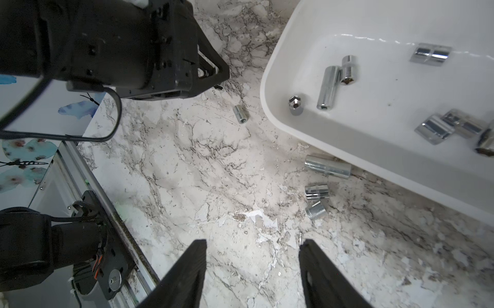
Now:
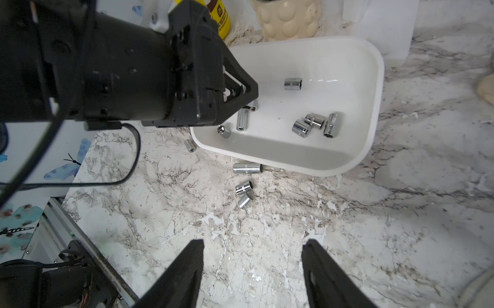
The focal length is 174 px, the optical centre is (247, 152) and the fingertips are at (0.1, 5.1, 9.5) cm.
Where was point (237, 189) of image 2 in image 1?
[309, 191]
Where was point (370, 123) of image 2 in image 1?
out of view
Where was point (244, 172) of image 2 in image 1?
[320, 171]
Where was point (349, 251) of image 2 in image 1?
out of view
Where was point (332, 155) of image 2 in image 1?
[480, 184]
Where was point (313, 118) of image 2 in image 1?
[464, 120]
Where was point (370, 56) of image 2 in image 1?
out of view
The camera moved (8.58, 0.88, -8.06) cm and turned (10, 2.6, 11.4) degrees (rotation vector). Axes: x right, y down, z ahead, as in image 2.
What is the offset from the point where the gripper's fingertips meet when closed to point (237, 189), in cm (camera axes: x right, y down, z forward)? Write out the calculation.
In image 1: (309, 191)
Lens distortion: small
Corrected for the turn = (309, 191) rotated by (-10, -2.6, -11.4) degrees = (313, 210)
Shift in x = 313 − 237 = 76 px
Pixels from centre = 313 − 247 = 66 px
Depth = (focal length × move right − pixels from centre × move ahead) / shift = (174 × 8.58 − 66 × (-8.06)) / 76 = (1492.92 − (-531.96)) / 76 = 2024.88 / 76 = 26.6 cm
Right of the camera ≈ -1.5 cm
Down from the camera ≈ 5.2 cm
Offset = (right, down, depth) − fingertips = (-1.5, 5.2, 26.6) − (0.1, 5.1, 9.5) = (-1.6, 0.1, 17.1) cm
Would the fingertips close on that exact spot? no
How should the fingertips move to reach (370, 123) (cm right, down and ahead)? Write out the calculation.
In image 1: out of view, so can't triangulate
Estimated depth ≈ 17.4 cm
Right of the camera ≈ 12.4 cm
Down from the camera ≈ -2.7 cm
Offset = (right, down, depth) − fingertips = (12.4, -2.7, 17.4) − (0.1, 5.1, 9.5) = (12.3, -7.8, 7.9) cm
Would the fingertips close on that exact spot? no
